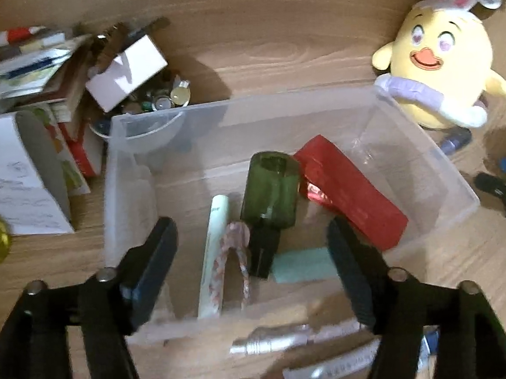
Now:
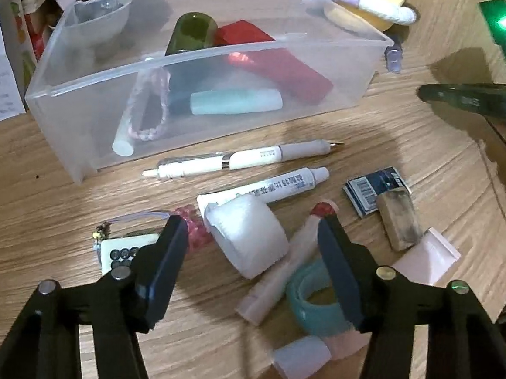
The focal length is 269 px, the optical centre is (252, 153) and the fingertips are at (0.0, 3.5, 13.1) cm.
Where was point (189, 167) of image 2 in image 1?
[276, 344]
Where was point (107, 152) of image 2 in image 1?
[188, 322]
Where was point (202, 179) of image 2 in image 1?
[286, 351]
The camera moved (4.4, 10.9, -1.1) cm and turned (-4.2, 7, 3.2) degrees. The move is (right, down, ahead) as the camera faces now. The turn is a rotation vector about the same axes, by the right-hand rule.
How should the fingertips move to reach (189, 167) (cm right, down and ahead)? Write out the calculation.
In image 1: (276, 344)
Lens distortion: too large to triangulate
Depth by eye ≈ 16.9 cm
Right of the camera = (x − centre x) × depth / focal length = (189 − 252) × 16.9 / 269 = -4.0 cm
Down from the camera = (y − centre y) × depth / focal length = (167 − 153) × 16.9 / 269 = 0.9 cm
Offset = (right, down, depth) − fingertips = (-4.0, 0.9, 16.9) − (0.0, 3.5, 13.1) = (-4.0, -2.6, 3.8) cm
Between the fingers? no
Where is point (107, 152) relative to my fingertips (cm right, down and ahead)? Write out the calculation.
In image 1: (188, 322)
Lens distortion: too large to triangulate
Depth by eye ≈ 15.6 cm
Right of the camera ≈ -9.4 cm
Down from the camera ≈ 0.0 cm
Offset = (right, down, depth) − fingertips = (-9.4, 0.0, 15.6) − (0.0, 3.5, 13.1) = (-9.4, -3.5, 2.5) cm
Between the fingers? no
